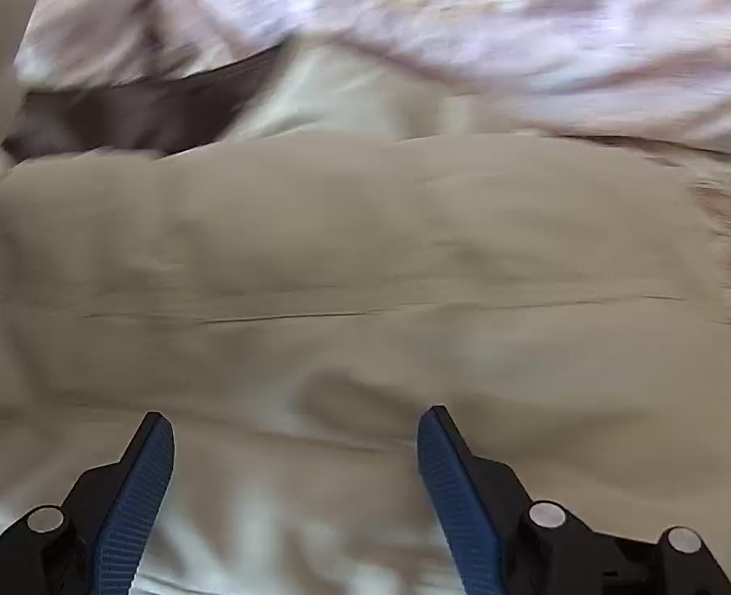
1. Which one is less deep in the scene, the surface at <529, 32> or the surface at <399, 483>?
surface at <399, 483>
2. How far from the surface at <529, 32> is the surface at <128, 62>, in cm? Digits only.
24.6
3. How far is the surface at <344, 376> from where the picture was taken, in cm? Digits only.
12.5
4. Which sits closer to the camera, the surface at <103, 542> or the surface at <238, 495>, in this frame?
surface at <103, 542>
